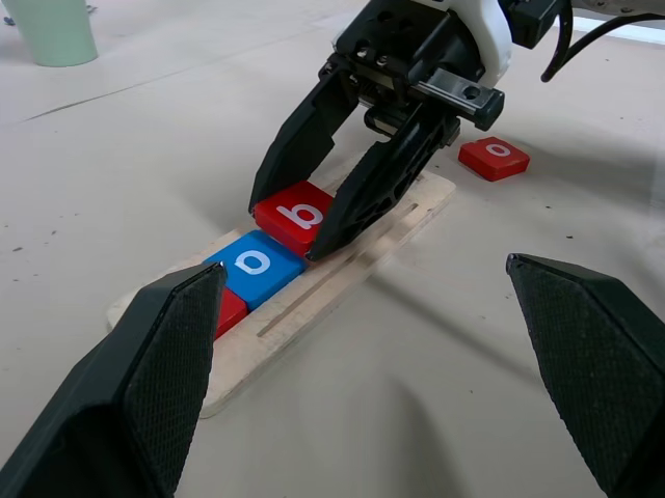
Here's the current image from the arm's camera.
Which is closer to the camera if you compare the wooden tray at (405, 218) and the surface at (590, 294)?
Out of the wooden tray at (405, 218) and the surface at (590, 294), closest to the camera is the surface at (590, 294).
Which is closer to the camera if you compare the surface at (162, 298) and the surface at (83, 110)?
Out of the surface at (162, 298) and the surface at (83, 110), closest to the camera is the surface at (162, 298).
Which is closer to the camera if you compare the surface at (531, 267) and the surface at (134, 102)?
Out of the surface at (531, 267) and the surface at (134, 102), closest to the camera is the surface at (531, 267).
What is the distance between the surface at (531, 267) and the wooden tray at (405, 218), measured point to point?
From the surface at (531, 267) to the wooden tray at (405, 218) it is 11.4 cm.
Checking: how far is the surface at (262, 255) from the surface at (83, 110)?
The distance of the surface at (262, 255) from the surface at (83, 110) is about 21.5 cm.
